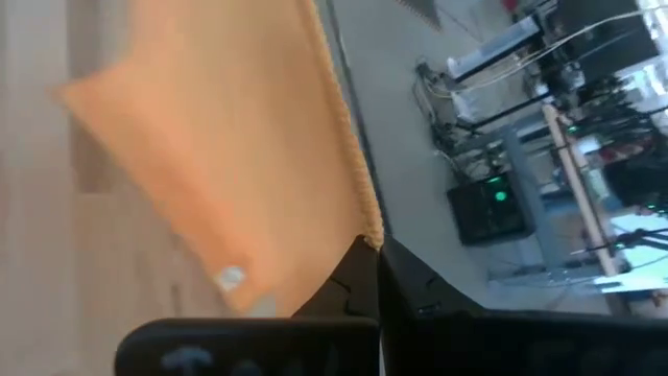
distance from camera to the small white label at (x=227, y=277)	0.38 metres.
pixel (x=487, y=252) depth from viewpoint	2.91 metres.
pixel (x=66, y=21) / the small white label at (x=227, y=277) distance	0.31 metres.
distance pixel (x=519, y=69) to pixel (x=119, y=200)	4.02 metres.
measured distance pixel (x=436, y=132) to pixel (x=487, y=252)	1.13 metres.
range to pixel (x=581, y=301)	4.19 metres.
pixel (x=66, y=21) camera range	0.35 metres.
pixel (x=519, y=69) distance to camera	3.50 metres.
